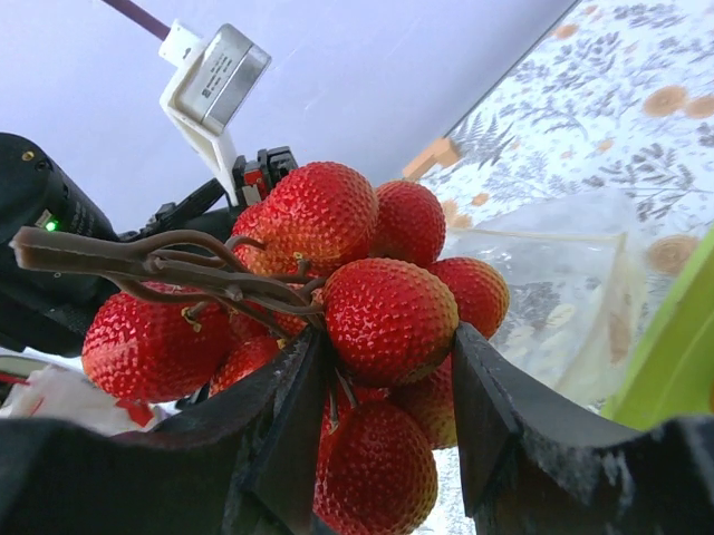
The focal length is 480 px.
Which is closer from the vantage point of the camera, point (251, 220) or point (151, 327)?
point (151, 327)

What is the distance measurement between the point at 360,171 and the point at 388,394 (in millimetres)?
645

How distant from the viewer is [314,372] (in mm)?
110

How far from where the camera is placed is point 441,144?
0.64 meters

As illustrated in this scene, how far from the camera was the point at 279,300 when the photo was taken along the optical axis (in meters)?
0.13

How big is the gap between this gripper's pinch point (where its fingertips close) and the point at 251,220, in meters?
0.06

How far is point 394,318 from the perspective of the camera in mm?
124

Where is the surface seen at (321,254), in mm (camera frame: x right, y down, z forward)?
(-10, -4, 144)

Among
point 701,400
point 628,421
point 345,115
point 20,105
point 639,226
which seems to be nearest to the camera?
point 628,421

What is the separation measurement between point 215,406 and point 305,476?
0.03 metres

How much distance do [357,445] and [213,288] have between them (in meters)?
0.06

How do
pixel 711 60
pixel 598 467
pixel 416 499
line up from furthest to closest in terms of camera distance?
pixel 711 60
pixel 416 499
pixel 598 467

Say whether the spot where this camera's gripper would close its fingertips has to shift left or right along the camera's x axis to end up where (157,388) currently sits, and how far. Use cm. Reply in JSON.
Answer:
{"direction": "left", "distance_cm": 6.6}

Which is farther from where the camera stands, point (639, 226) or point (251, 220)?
point (639, 226)

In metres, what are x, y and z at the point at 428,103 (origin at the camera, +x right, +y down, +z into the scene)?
(0.112, -0.253, 0.739)

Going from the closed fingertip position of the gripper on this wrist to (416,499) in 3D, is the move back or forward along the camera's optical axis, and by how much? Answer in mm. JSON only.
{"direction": "back", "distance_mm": 21}

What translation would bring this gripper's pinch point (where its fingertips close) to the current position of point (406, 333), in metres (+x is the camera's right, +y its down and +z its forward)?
(0.003, -0.003, -0.025)

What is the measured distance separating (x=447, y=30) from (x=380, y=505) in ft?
2.32

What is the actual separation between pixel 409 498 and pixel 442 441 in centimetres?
2.5

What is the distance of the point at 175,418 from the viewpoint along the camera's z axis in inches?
3.04

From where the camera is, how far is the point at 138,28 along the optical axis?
588 millimetres

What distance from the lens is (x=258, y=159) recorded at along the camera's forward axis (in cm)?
24.7

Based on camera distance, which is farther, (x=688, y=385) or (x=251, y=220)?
(x=688, y=385)

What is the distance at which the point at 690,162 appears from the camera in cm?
40.3

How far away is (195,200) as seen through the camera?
247 mm

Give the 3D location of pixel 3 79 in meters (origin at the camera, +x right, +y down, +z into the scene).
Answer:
(-0.401, -0.214, 0.577)

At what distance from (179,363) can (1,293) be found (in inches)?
3.82
